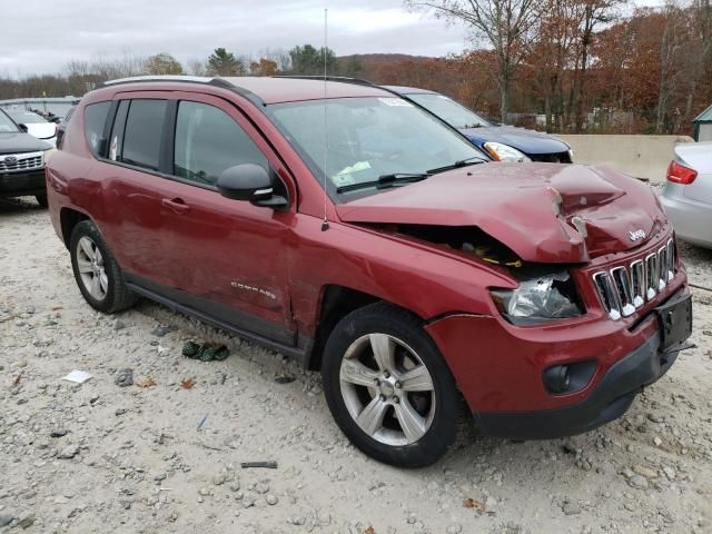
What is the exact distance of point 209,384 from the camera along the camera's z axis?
3.79 meters

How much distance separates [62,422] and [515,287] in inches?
106

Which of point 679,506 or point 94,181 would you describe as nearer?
point 679,506

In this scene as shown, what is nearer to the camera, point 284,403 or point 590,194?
point 590,194

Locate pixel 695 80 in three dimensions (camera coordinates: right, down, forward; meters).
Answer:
(14.30, -7.84, 24.94)

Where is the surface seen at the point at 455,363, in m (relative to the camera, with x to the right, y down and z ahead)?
(0.42, 0.40, 2.48)

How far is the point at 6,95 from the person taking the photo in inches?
2904

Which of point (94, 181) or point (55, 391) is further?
point (94, 181)

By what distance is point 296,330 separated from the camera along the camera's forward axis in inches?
125

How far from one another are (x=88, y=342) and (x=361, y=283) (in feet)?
8.96

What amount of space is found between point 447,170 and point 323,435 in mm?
1675

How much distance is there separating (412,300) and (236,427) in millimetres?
1421

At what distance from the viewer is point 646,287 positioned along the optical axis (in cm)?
270

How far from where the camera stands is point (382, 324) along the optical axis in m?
2.70

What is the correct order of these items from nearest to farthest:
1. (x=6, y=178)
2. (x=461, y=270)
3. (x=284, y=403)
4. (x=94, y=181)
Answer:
1. (x=461, y=270)
2. (x=284, y=403)
3. (x=94, y=181)
4. (x=6, y=178)

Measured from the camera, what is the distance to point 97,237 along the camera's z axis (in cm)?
463

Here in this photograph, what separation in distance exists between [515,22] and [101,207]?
1915 centimetres

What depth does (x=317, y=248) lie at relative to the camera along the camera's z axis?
9.45ft

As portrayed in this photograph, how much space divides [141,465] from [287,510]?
0.85 metres

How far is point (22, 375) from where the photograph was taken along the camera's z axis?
3980mm

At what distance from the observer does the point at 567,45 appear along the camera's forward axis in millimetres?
26250

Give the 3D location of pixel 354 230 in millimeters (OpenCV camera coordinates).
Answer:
(-8, -171, 2799)

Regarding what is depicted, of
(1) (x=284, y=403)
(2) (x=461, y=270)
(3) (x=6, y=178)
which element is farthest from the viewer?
(3) (x=6, y=178)
